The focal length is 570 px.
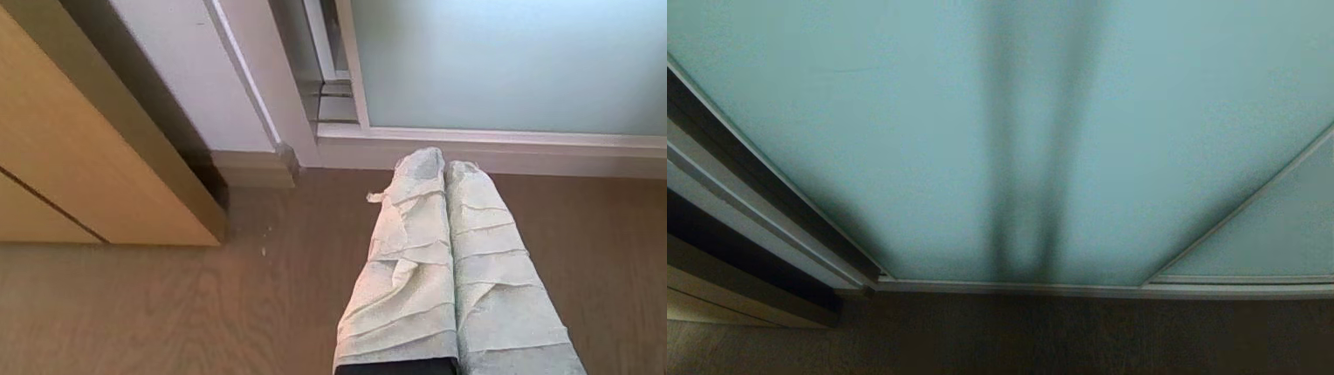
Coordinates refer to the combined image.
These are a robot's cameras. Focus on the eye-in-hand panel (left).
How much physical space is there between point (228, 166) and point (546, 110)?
423 mm

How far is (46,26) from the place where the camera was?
16.78 inches

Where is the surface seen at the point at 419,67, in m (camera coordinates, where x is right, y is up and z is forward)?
(0.098, 0.135, 0.629)

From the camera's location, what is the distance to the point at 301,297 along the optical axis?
0.726 meters

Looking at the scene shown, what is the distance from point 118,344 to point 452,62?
1.743 ft

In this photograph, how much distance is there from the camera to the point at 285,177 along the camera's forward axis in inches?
30.79

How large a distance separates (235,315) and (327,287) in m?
0.120

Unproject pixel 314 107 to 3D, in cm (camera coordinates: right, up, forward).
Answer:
(-2.3, 10.3, 72.6)

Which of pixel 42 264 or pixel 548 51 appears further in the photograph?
pixel 42 264

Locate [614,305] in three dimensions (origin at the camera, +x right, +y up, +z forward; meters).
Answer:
(0.351, -0.148, 0.673)

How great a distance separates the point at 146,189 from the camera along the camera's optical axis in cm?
62.9

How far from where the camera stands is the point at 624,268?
691 millimetres

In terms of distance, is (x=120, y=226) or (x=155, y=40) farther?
(x=120, y=226)

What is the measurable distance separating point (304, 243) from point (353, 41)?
0.933ft

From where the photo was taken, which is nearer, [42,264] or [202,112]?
[202,112]

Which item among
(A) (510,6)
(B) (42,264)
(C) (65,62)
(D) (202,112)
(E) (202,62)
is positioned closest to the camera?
(C) (65,62)

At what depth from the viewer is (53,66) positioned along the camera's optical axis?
0.440 m

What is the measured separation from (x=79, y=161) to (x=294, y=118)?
0.245 meters

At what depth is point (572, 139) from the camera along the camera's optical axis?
71.0 centimetres

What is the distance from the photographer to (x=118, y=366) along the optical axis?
2.350 ft

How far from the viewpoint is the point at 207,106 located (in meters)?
0.674

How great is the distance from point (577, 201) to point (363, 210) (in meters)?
0.291

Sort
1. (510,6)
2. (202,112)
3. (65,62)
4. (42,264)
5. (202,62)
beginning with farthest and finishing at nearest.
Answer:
(42,264), (202,112), (202,62), (510,6), (65,62)
